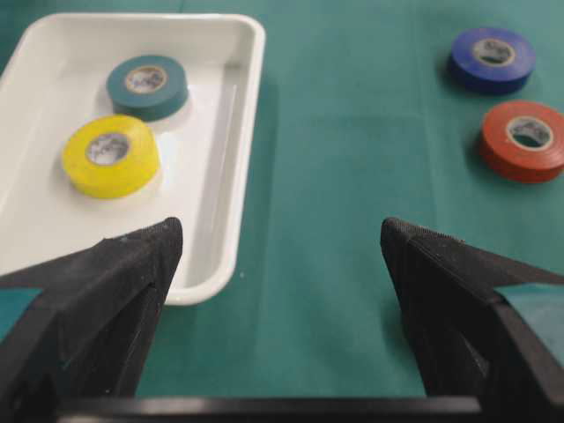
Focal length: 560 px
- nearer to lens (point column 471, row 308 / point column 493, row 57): point column 471, row 308
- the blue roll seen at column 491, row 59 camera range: 20.4 inches
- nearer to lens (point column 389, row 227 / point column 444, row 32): point column 389, row 227
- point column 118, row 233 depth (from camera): 17.3 inches
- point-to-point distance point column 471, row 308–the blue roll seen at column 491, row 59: 18.5 inches
